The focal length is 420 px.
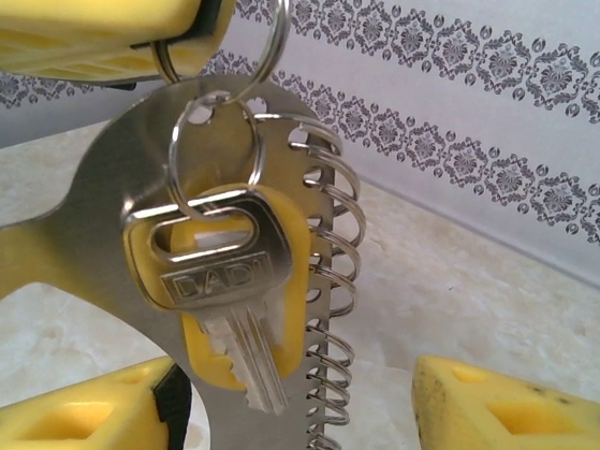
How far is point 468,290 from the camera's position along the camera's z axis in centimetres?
46.9

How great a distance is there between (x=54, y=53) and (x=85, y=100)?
757 mm

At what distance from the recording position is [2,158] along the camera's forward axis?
22.81 inches

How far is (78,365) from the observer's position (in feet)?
1.12

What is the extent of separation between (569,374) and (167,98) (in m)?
0.45

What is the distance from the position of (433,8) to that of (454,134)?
0.528 ft

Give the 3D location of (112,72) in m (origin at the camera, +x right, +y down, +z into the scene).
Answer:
(-0.035, -0.029, 0.079)

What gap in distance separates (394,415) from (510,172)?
0.35 metres

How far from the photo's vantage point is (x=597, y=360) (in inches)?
16.09

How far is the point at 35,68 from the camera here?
7.4cm

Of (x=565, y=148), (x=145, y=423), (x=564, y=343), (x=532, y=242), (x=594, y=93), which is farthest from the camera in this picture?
(x=532, y=242)

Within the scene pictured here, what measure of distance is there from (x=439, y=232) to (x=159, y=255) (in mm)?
523

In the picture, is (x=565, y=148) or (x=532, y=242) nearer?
(x=565, y=148)

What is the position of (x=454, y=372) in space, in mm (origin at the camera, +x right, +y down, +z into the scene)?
(30, 28, 81)

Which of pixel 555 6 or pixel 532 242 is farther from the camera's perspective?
pixel 532 242

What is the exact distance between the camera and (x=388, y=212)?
0.58m

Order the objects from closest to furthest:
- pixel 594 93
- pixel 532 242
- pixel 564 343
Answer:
pixel 564 343 < pixel 594 93 < pixel 532 242

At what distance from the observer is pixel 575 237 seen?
518mm

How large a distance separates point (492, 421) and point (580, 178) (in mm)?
527

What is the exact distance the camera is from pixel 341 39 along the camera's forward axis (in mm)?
609

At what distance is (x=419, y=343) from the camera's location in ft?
1.32

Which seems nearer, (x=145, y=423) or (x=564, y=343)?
(x=145, y=423)

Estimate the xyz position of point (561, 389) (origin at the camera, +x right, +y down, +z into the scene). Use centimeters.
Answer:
(23.4, 14.7, 37.7)
